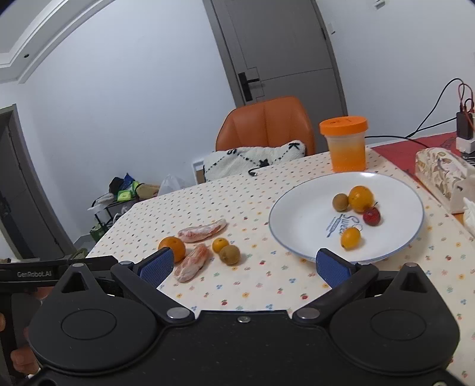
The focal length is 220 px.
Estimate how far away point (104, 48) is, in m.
1.383
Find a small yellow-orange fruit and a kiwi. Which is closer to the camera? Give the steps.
Small yellow-orange fruit: pixel (350, 237), depth ~ 23.3 cm
Kiwi: pixel (340, 202), depth ~ 29.8 cm
Comparison: 23.3 < 29.8
Answer: small yellow-orange fruit
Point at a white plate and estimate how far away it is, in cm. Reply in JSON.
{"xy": [296, 220], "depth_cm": 31.3}
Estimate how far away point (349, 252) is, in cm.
23.3
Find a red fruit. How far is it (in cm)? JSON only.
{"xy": [371, 216], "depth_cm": 25.1}
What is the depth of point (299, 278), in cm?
23.1
